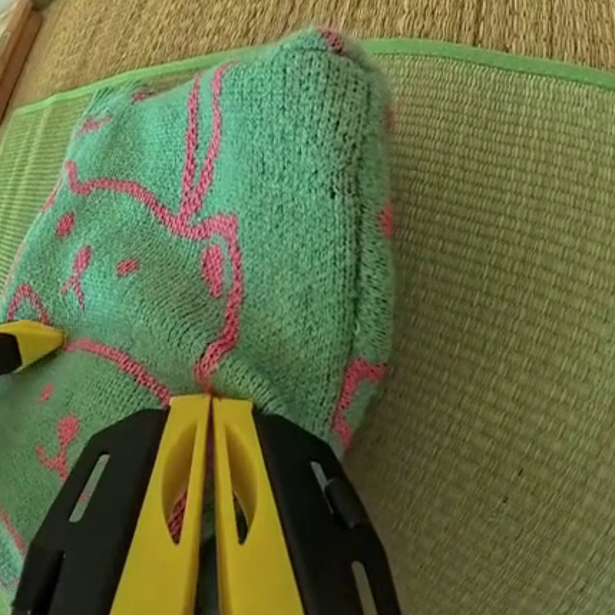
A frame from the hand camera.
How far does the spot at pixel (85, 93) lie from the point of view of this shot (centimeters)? 47.9
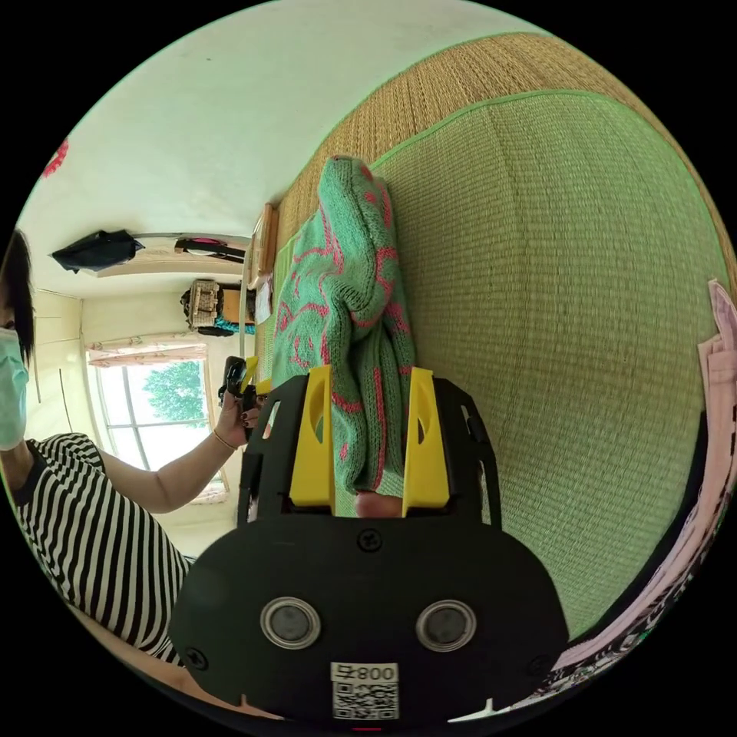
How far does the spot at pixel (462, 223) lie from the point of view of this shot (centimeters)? 19.1
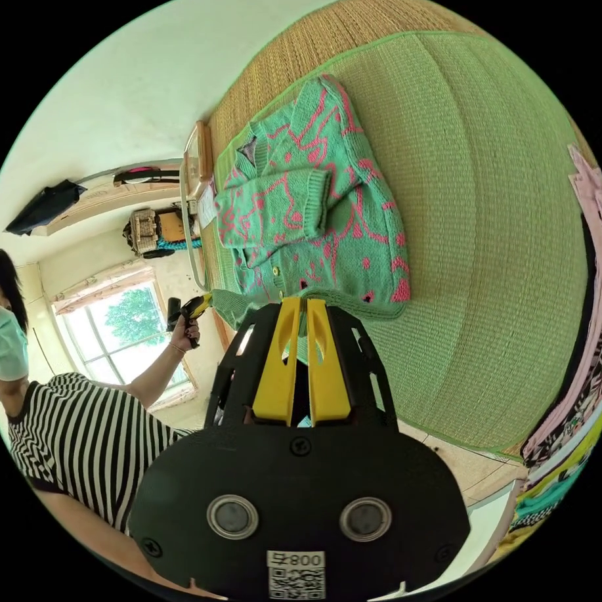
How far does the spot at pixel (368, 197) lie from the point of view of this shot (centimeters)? 25.2
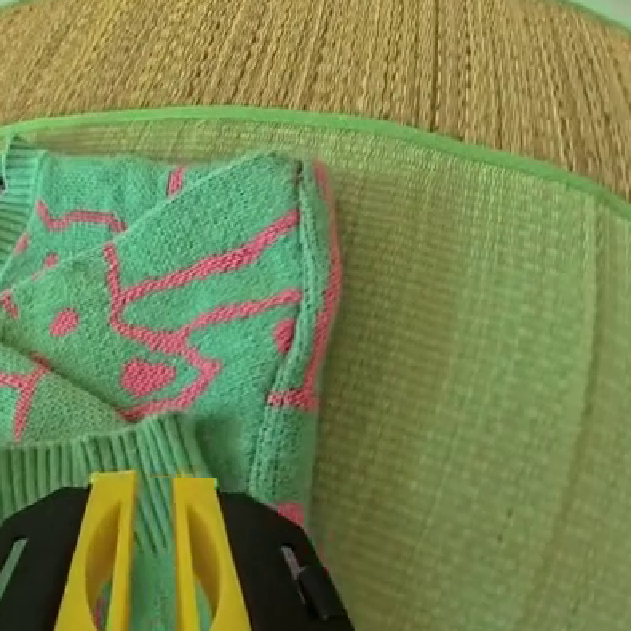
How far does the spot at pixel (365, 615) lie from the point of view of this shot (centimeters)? 23.5
